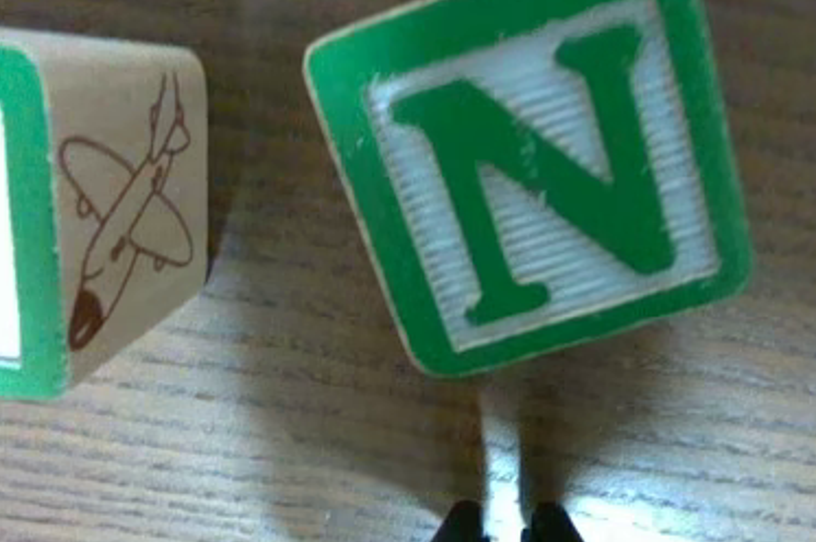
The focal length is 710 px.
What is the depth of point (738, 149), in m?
0.085
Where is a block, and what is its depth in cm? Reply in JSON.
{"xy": [517, 97], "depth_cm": 5.4}
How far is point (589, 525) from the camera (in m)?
0.101
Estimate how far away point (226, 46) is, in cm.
8.3
